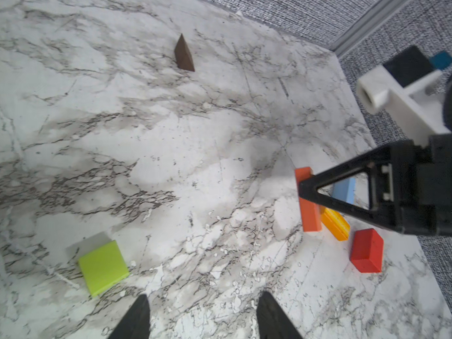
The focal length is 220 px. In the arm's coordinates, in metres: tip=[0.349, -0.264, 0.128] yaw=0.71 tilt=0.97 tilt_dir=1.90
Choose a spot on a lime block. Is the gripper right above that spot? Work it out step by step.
Lime block: at (104, 266)
Spot straight below the gripper: (134, 294)
Gap right in the picture ≈ -0.029 m
Gap up in the picture ≈ 0.021 m
Picture right, in the arm's axes = (cos(yaw), sin(yaw)) = (cos(0.71), sin(0.71)) = (0.758, 0.652)
Picture up, in the arm's axes = (-sin(yaw), cos(yaw)) = (-0.652, 0.758)
Move = gap right × picture right + gap up × picture up = -0.029 × (0.758, 0.652) + 0.021 × (-0.652, 0.758) = (-0.036, -0.003) m
New position = tip + move = (0.349, -0.264) + (-0.036, -0.003) = (0.313, -0.267) m
Length of the move = √((-0.036)² + (-0.003)²) = 0.036 m
Lined up (within 0.02 m)? 0.036 ≥ 0.02, so no
